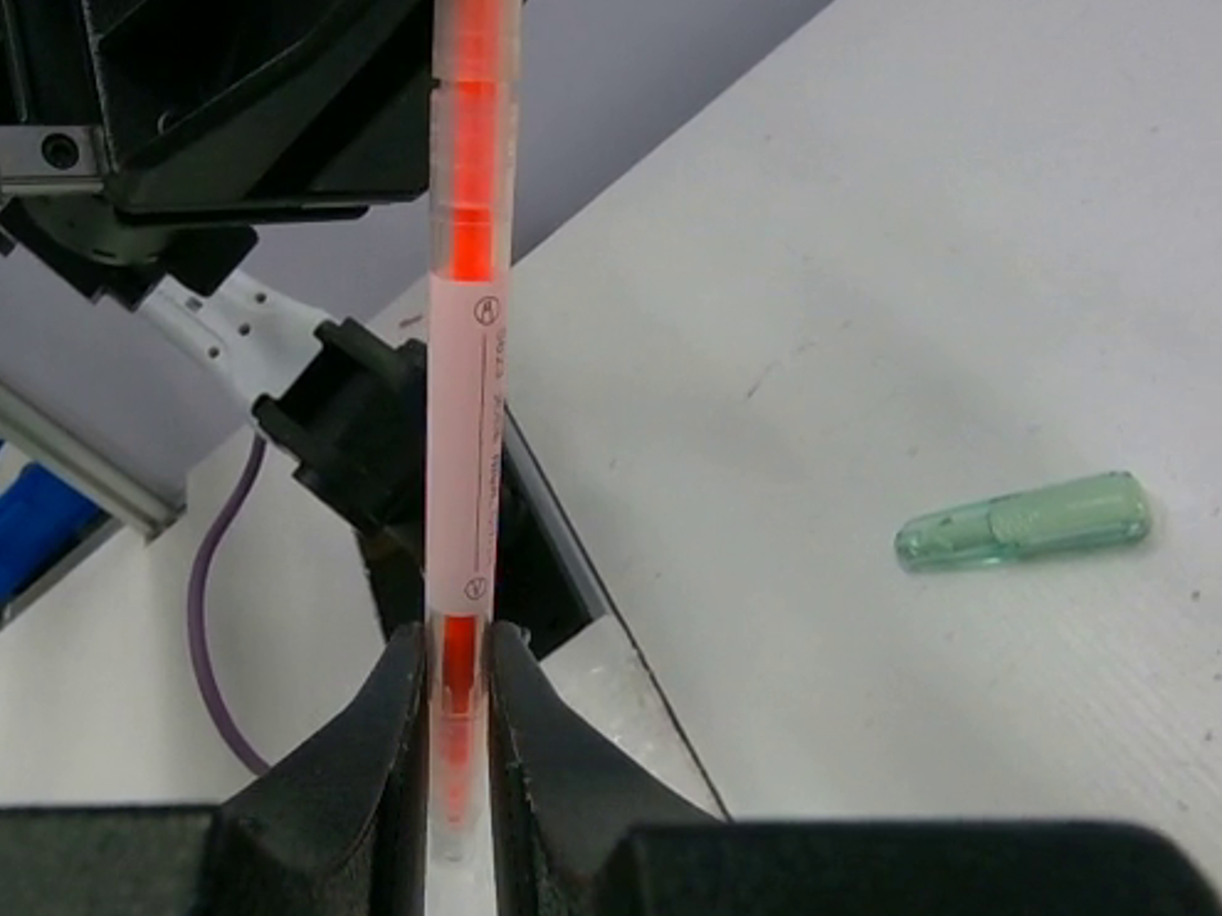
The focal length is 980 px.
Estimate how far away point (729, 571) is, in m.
0.439
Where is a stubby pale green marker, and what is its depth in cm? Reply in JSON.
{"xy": [1094, 512], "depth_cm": 34.1}
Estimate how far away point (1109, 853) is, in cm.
3.3
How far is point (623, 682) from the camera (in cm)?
43.1
